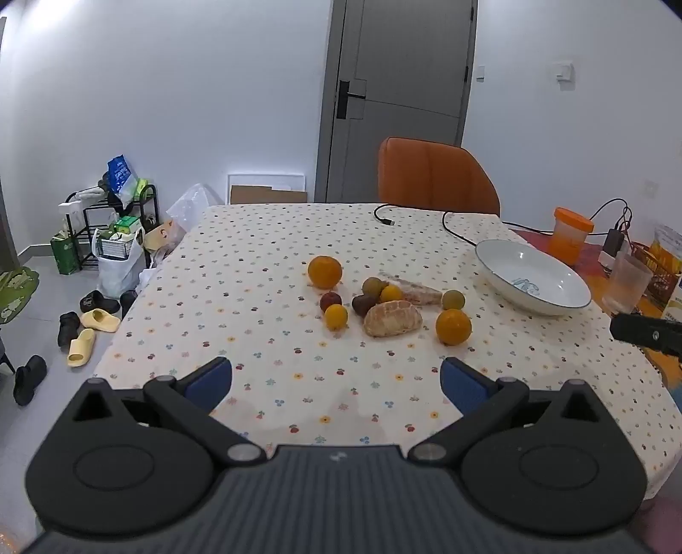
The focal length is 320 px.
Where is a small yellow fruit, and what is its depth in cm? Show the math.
Location: (337, 314)
Endpoints: (336, 304), (336, 330)
Apparent span = 330 - 304 = 26 px
Real span ~ 2.7 cm
Depth = focal length * real span / apparent span = 320 * 2.7 / 26 = 33.2 cm
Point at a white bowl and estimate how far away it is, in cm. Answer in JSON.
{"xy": [527, 275], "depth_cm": 47.1}
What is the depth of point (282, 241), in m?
0.497
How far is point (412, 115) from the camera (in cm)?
166.3
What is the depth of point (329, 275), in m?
0.376
